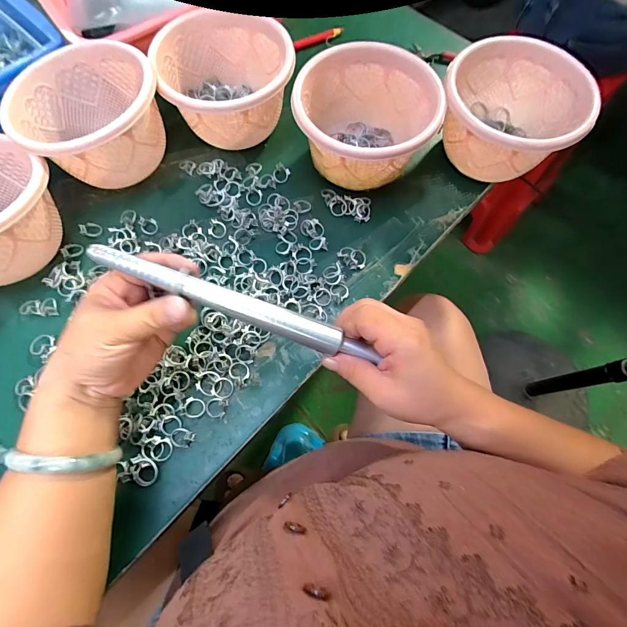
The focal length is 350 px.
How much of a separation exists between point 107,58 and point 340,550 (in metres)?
0.502

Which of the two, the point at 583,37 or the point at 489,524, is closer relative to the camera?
the point at 489,524

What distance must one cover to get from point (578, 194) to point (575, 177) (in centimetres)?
11.3

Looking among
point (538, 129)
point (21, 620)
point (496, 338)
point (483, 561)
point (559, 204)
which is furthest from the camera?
point (559, 204)

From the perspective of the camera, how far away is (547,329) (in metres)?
1.182

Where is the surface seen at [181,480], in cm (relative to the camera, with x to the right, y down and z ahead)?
(-11.7, 14.8, 31.5)

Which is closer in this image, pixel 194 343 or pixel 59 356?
pixel 59 356

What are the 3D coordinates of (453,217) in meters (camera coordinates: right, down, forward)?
(0.160, -0.110, 0.405)

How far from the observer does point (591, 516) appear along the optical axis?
0.179 metres

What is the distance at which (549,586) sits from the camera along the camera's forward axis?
15.2cm

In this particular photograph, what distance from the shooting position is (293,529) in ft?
0.637

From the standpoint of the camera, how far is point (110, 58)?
380 mm

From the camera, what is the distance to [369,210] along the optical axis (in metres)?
0.402

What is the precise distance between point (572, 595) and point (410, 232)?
327 mm

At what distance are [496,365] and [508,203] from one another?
20.10 inches

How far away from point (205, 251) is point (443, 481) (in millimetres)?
302

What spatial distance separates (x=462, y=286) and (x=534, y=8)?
2.399 feet

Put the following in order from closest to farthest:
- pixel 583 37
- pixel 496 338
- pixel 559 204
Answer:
pixel 583 37, pixel 496 338, pixel 559 204

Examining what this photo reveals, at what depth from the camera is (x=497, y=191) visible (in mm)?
1104

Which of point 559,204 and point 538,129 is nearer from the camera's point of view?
point 538,129

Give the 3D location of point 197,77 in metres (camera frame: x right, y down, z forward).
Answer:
(-0.142, -0.289, 0.433)

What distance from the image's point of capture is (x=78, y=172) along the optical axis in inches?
14.34

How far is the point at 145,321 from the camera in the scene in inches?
9.41
